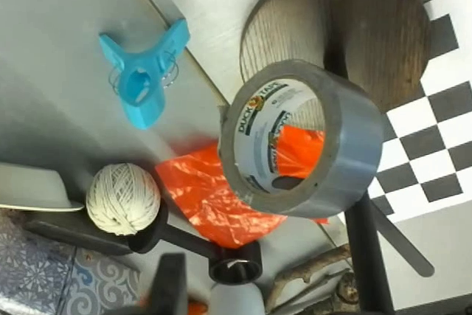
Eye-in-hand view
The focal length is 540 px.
(1) For the blue clamp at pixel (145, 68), the stationary target, which direction must the gray masking tape be moved horizontally in the image?
Solution: left
(2) is the gray masking tape narrow enough for a gripper opening of 22 cm? (yes/no)
Solution: yes
